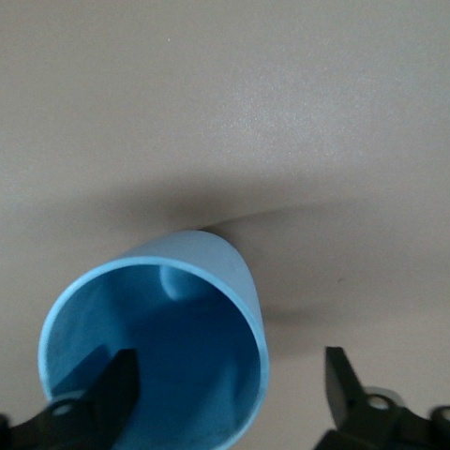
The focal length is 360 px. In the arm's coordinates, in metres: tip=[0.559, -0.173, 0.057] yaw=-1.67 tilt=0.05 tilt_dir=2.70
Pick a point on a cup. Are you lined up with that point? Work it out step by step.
Cup: at (176, 300)
Going straight down, the gripper lands at: (236, 319)
Offset right in the image ≈ -0.039 m
Offset up in the image ≈ 0.002 m
Image right, in the arm's axes = (cos(yaw), sin(yaw)) = (cos(-1.67), sin(-1.67)) = (-0.099, -0.995)
Image up, in the arm's axes = (-sin(yaw), cos(yaw)) = (0.995, -0.099)
Move = offset right · image right + offset up · image up = -0.039 · (-0.099, -0.995) + 0.002 · (0.995, -0.099) = (0.006, 0.039) m
New position = tip + move = (0.559, -0.173) + (0.006, 0.039) = (0.565, -0.134) m
Length of the move = √(0.006² + 0.039²) = 0.039 m
Lined up (within 0.02 m)? 0.039 ≥ 0.02, so no
